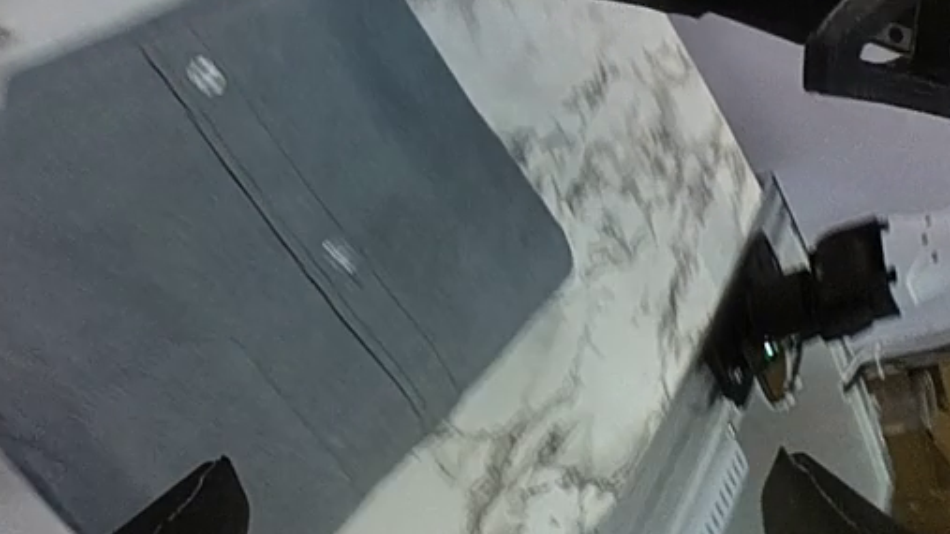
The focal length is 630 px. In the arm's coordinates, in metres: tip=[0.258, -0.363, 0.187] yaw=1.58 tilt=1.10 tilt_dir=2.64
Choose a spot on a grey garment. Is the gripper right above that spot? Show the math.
Grey garment: at (163, 270)
Going straight down, the gripper lands at: (197, 465)
Gap right in the picture ≈ -0.029 m
Gap up in the picture ≈ 0.066 m
Picture right, in the arm's axes = (cos(yaw), sin(yaw)) = (cos(1.58), sin(1.58)) = (-0.009, 1.000)
Picture up, in the arm's axes = (-sin(yaw), cos(yaw)) = (-1.000, -0.009)
Move = gap right × picture right + gap up × picture up = -0.029 × (-0.009, 1.000) + 0.066 × (-1.000, -0.009) = (-0.066, -0.030) m
Target = tip + move = (0.258, -0.363) + (-0.066, -0.030) = (0.192, -0.393) m
Distance to move = √((-0.066)² + (-0.030)²) = 0.072 m
Lined up (within 0.02 m)? 0.072 ≥ 0.02, so no
